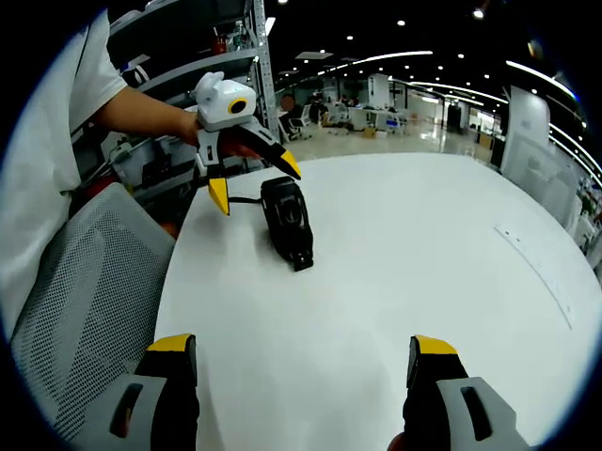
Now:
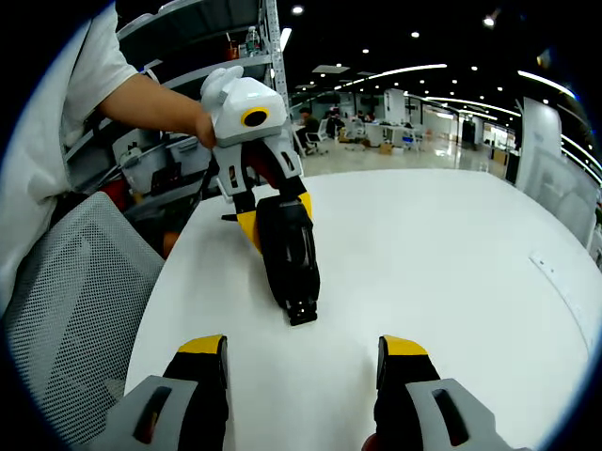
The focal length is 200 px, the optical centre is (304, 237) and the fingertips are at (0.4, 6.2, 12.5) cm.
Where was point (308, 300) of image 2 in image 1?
[306, 252]
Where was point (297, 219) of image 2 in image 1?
[294, 193]
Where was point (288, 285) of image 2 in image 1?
[291, 242]
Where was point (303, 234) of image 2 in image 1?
[299, 203]
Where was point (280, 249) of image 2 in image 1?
[284, 214]
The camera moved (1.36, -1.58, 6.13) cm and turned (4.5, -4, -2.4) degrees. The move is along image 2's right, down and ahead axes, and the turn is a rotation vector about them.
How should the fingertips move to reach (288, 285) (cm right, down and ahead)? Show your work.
Match in image 1: (291, 242)
Lens distortion: small
Without the rotation = (291, 242) rotated by (-4.5, 4, 2.4) degrees = (304, 257)
Parallax in y = 257 − 285 = -28 px
Pixels from centre = 257 − 237 = 20 px
Depth = (focal length × move down − pixels from centre × move ahead) / parallax = (200 × (-1.58) − 20 × 6.13) / (-28) = (-316 − 122.6) / (-28) = -438.6 / (-28) = 15.7 cm
Right of the camera = (x − centre x) × depth / focal length = (288 − 304) × 15.7 / 200 = -1.3 cm
Down from the camera = (y − centre y) × depth / focal length = (285 − 237) × 15.7 / 200 = 3.8 cm
From the fingertips = (right, down, depth) − fingertips = (-1.3, 3.8, 15.7) − (0.4, 6.2, 12.5) = (-1.7, -2.4, 3.2) cm
Would closing now pinch that exact spot? no
